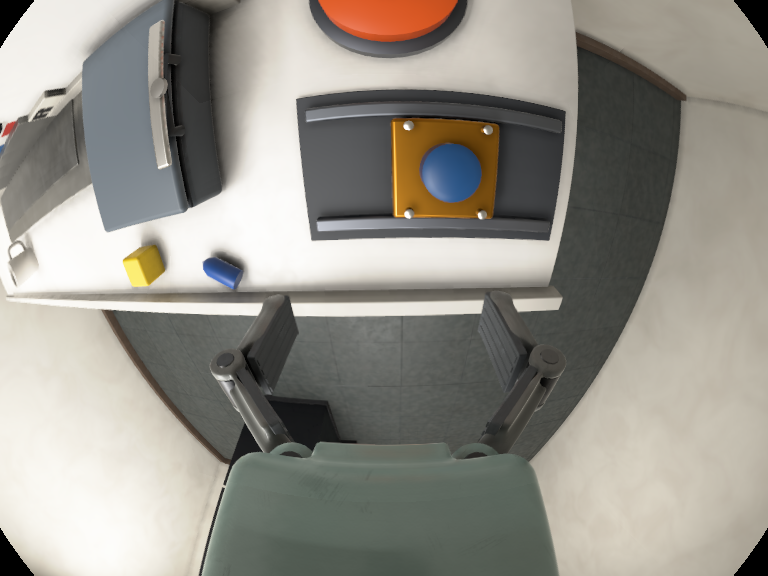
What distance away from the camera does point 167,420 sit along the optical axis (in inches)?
85.33

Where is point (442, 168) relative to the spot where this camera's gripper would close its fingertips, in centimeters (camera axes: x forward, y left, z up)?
(5.5, -4.3, 10.3)

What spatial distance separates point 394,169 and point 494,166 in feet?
0.291

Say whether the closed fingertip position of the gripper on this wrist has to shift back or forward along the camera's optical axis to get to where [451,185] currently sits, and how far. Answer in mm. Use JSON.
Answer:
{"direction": "forward", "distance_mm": 62}

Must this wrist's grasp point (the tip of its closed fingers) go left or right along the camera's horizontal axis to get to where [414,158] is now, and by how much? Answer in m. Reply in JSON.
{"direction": "right", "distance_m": 0.024}

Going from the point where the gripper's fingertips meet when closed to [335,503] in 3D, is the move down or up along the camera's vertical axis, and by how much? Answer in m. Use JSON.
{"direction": "down", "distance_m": 0.029}

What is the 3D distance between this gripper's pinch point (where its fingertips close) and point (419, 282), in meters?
0.181

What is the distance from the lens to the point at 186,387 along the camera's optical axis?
6.649 ft

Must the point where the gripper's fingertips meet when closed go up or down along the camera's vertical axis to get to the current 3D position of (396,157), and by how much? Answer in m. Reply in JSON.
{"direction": "up", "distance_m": 0.122}

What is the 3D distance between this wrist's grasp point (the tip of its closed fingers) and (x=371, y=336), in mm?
1455

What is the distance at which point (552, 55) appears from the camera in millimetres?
166

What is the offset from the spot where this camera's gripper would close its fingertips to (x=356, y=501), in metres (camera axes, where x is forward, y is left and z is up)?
(-0.095, 0.007, -0.028)

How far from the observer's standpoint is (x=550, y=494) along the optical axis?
2.107m

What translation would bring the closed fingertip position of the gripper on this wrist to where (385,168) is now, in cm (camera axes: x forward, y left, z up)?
(10.6, 0.0, 12.6)

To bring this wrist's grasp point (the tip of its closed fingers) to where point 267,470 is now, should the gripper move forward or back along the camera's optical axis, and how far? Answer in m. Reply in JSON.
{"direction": "back", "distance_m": 0.091}

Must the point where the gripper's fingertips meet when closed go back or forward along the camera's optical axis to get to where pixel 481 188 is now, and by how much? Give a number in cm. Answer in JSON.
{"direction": "forward", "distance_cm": 8.6}

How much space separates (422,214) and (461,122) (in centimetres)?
9.0

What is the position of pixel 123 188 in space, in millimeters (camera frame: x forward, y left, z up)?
(170, 260, 99)

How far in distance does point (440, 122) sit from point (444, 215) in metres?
0.084

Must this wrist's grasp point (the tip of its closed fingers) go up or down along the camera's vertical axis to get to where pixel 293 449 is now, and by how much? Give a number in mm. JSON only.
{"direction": "down", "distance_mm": 31}
